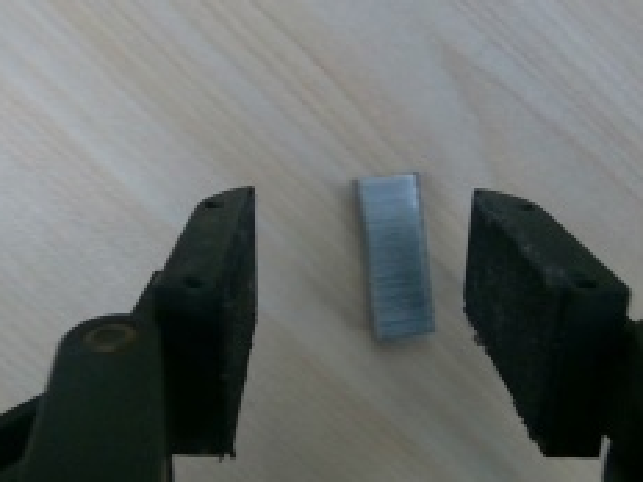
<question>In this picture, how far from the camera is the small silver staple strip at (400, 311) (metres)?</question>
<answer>Approximately 0.127 m.</answer>
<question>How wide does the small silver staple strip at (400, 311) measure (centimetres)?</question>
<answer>That'd be about 1.2 cm.</answer>
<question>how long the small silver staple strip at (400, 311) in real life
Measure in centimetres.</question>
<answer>About 3.4 cm.</answer>
